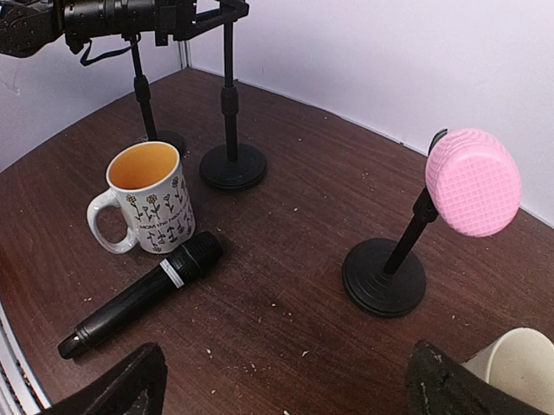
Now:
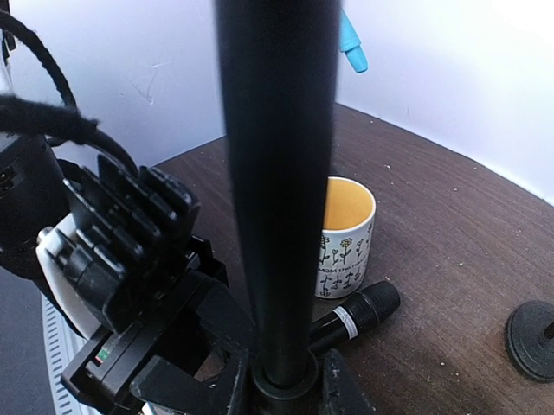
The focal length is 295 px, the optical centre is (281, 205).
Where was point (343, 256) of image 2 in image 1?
[154, 211]
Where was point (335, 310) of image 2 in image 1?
[161, 263]
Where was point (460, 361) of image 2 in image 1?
[293, 302]
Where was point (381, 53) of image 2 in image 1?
hidden
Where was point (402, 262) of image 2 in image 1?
[235, 213]
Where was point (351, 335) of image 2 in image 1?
[178, 285]
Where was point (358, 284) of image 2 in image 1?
[187, 237]
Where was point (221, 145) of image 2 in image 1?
[83, 125]
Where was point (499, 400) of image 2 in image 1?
[339, 337]
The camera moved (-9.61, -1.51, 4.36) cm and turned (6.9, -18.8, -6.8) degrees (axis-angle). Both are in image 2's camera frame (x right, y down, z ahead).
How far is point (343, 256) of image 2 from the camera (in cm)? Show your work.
Match in image 1: (154, 211)
Lens distortion: too large to triangulate
Estimated depth ≈ 28.0 cm
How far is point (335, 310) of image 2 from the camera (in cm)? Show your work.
Match in image 1: (161, 263)
Lens distortion: too large to triangulate
Estimated depth ≈ 28.8 cm
